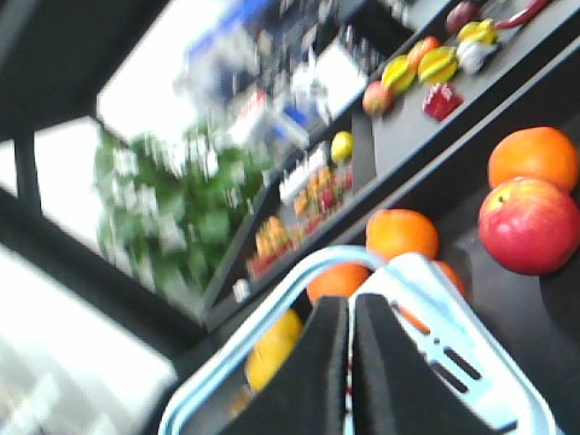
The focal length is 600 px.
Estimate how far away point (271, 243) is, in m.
1.443
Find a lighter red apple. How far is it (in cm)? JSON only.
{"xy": [531, 220], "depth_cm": 55.5}
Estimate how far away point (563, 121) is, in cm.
77.6
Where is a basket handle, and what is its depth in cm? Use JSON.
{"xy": [199, 386], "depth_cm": 34.4}
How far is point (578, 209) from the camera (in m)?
0.576
